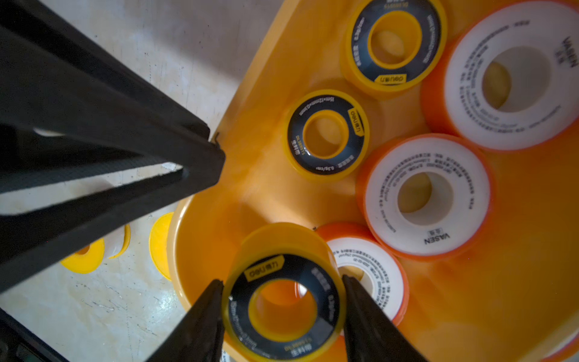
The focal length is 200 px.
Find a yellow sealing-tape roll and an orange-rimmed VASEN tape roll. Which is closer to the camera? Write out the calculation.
Yellow sealing-tape roll: at (280, 327), depth ≈ 9.3 cm
Orange-rimmed VASEN tape roll: at (431, 231), depth ≈ 12.5 cm
Compare the depths: 9.3 < 12.5
Answer: yellow sealing-tape roll
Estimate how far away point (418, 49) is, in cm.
11.8
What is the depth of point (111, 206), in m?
0.068
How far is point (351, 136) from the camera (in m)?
0.132
